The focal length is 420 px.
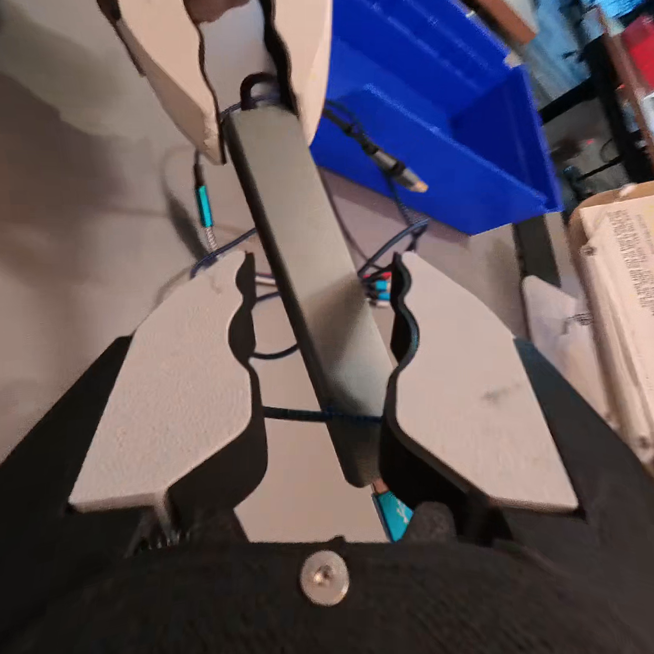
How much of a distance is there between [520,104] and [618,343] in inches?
11.66

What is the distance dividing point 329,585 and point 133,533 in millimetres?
27

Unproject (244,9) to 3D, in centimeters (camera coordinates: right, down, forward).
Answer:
(-7.8, -29.9, 36.6)

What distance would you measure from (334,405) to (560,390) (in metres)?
0.07

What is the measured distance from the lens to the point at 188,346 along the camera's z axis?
9.0 centimetres

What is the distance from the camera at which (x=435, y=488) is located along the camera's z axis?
0.234ft

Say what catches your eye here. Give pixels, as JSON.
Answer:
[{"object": "blue plastic bin", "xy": [431, 127]}, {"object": "blue braided cable", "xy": [310, 415]}, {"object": "teal-shelled USB plug", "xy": [390, 509]}]

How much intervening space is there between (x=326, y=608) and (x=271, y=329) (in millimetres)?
257

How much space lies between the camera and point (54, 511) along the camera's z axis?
6.3cm

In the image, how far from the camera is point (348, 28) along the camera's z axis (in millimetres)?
428

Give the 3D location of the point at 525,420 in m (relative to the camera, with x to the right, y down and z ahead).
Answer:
(0.035, 0.016, 0.076)

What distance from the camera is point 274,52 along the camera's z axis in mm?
152

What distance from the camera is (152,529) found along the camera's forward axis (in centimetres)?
6.4

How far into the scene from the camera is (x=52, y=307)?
22.4 centimetres

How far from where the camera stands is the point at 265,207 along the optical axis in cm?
14.3
